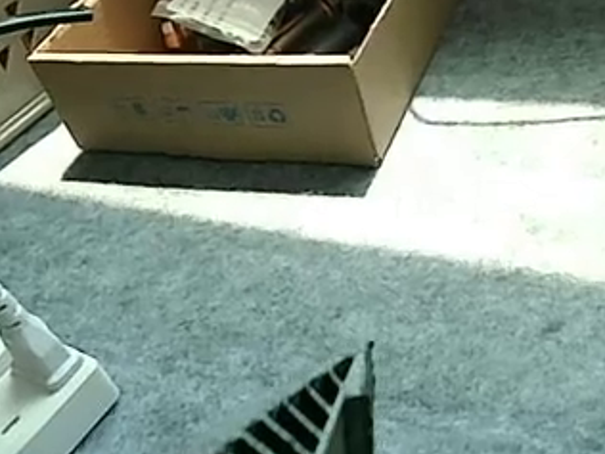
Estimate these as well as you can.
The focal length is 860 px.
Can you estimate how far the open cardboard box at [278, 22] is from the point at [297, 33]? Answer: 1.0 cm.
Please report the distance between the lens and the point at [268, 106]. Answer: 34.2 cm.
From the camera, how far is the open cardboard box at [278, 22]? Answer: 41.0 cm.
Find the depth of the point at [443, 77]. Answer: 38.0 cm.
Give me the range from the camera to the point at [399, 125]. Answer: 35.9 cm.
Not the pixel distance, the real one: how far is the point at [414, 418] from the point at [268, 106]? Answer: 14.4 cm.
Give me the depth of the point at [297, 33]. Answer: 41.2 cm.
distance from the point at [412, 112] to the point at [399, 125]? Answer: 1.2 cm.
